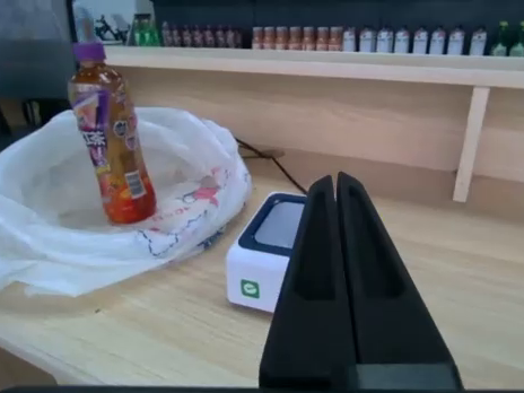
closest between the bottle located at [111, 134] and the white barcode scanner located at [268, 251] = white barcode scanner
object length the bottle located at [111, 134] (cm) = 23
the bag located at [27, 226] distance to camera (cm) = 40
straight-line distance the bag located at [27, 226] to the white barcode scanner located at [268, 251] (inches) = 11
